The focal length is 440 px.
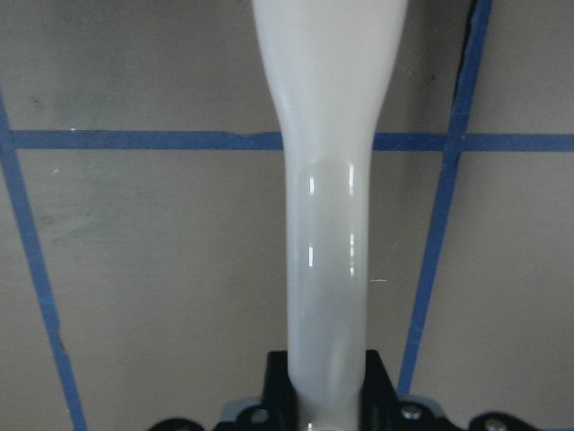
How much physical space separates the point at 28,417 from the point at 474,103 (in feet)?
1.223

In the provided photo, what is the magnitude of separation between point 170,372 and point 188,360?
18mm

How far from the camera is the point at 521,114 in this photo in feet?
0.749

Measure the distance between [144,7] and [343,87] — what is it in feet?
0.445

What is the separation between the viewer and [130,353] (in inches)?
11.79

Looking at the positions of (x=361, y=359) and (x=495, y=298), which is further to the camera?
(x=495, y=298)

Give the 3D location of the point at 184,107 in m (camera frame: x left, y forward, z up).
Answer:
(0.053, 0.225, 0.055)

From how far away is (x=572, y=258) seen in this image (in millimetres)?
270

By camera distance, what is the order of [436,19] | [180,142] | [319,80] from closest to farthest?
[319,80], [436,19], [180,142]

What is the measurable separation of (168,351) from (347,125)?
0.237m

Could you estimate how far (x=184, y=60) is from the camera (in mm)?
215

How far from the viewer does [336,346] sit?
4.98 inches

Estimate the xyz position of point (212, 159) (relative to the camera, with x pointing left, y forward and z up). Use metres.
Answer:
(0.040, 0.238, 0.030)

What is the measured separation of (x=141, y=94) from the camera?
0.727 ft

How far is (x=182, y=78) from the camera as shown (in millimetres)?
218

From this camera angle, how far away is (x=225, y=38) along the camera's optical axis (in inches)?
8.27

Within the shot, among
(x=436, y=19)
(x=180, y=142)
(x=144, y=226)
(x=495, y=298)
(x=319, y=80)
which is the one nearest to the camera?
(x=319, y=80)

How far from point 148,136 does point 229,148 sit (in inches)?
1.68

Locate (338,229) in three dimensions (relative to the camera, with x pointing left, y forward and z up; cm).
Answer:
(-1.5, 12.2, -0.4)

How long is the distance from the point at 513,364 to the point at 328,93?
0.931 ft

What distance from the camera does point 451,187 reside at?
0.247 meters

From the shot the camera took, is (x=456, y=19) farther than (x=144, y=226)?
No
